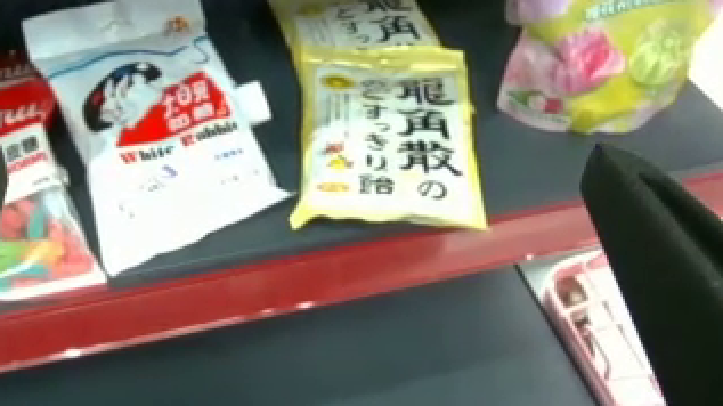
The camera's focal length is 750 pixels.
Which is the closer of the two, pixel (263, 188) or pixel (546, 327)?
Of pixel (263, 188) and pixel (546, 327), nearest the camera position is pixel (263, 188).

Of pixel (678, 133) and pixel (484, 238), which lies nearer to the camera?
Comparing pixel (678, 133) with pixel (484, 238), the nearer to the camera is pixel (484, 238).

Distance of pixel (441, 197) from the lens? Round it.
Pixel (441, 197) is at a depth of 52 cm.

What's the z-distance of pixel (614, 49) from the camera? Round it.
In this image, the depth of pixel (614, 49) is roughly 57 cm.

